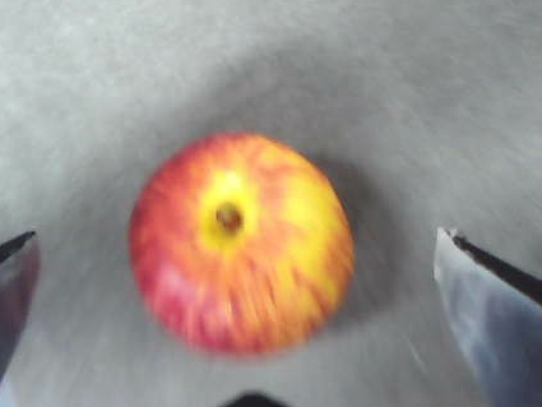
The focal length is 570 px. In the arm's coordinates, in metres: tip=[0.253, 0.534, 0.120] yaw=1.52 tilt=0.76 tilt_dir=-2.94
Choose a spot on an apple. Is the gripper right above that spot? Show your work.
Apple: pixel (241, 243)
Where the gripper would land: (276, 270)
Gap right in the image: about -0.010 m
Gap up in the image: about 0.008 m
Image right, in the arm's axes = (cos(yaw), sin(yaw)) = (cos(1.52), sin(1.52)) = (0.051, 0.999)
Image up, in the arm's axes = (-sin(yaw), cos(yaw)) = (-0.999, 0.051)
Move = gap right * image right + gap up * image up = -0.010 * (0.051, 0.999) + 0.008 * (-0.999, 0.051) = (-0.009, -0.010) m
Goal = tip + move = (0.253, 0.534) + (-0.009, -0.010) = (0.244, 0.524) m
Distance to move = sqrt((-0.009)^2 + (-0.010)^2) = 0.013 m
Lined up (within 0.02 m)? 0.013 < 0.02, so yes
